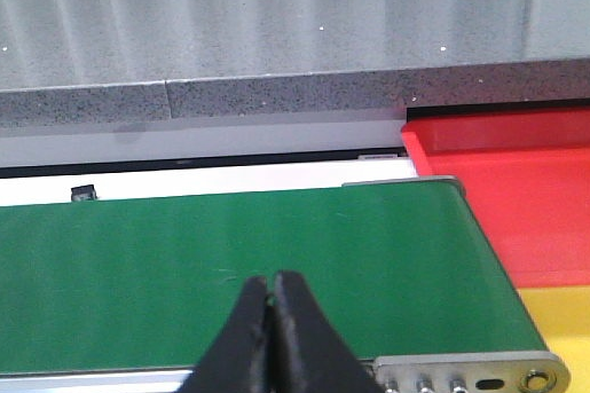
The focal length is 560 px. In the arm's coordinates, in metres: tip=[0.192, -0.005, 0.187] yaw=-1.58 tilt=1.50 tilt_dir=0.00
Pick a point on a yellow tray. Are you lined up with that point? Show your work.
Yellow tray: pixel (583, 372)
Going straight down, the gripper lands: below the picture
Error right in the picture ~ 0.146 m
Error up in the picture ~ 0.140 m
Picture right, in the arm's axes = (cos(yaw), sin(yaw)) = (cos(-1.58), sin(-1.58)) = (-0.009, -1.000)
Picture up, in the arm's axes = (-sin(yaw), cos(yaw)) = (1.000, -0.009)
Move = error right * picture right + error up * picture up = 0.146 * (-0.009, -1.000) + 0.140 * (1.000, -0.009) = (0.139, -0.147) m
Goal = tip + move = (0.192, -0.005) + (0.139, -0.147) = (0.331, -0.152) m
Length of the move = sqrt(0.139**2 + (-0.147)**2) = 0.202 m
Lined up (within 0.02 m)? 0.202 >= 0.02, so no
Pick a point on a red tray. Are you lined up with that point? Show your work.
Red tray: pixel (549, 190)
Going straight down, the gripper lands: below the picture
Error right in the picture ~ 0.210 m
Error up in the picture ~ 0.330 m
Picture right, in the arm's axes = (cos(yaw), sin(yaw)) = (cos(-1.58), sin(-1.58)) = (-0.009, -1.000)
Picture up, in the arm's axes = (-sin(yaw), cos(yaw)) = (1.000, -0.009)
Move = error right * picture right + error up * picture up = 0.210 * (-0.009, -1.000) + 0.330 * (1.000, -0.009) = (0.328, -0.213) m
Goal = tip + move = (0.192, -0.005) + (0.328, -0.213) = (0.520, -0.218) m
Length of the move = sqrt(0.328**2 + (-0.213)**2) = 0.391 m
Lined up (within 0.02 m)? 0.391 >= 0.02, so no
